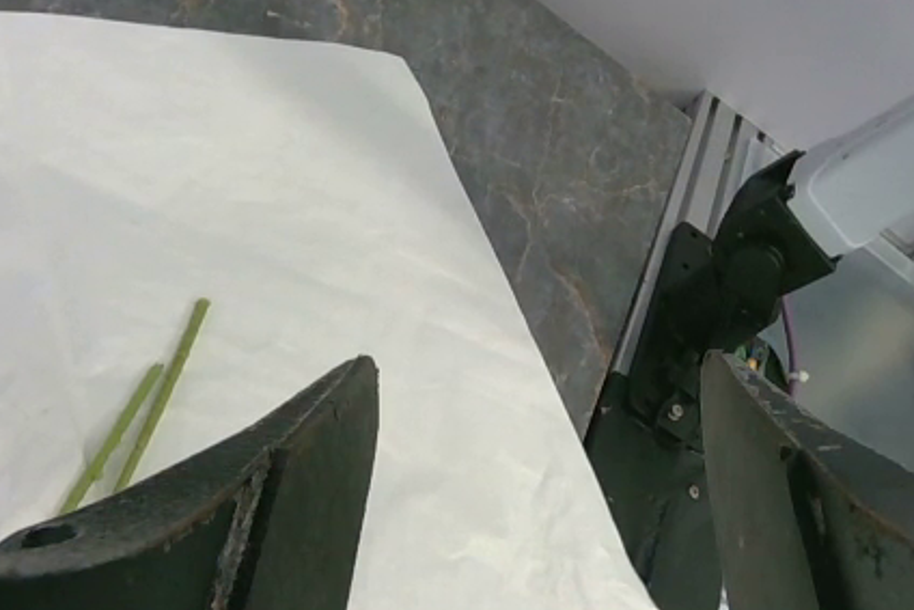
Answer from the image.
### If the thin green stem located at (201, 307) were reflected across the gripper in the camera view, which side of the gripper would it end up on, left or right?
right

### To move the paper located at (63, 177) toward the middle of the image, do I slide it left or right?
right

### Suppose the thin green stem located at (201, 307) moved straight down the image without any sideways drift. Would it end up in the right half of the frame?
no

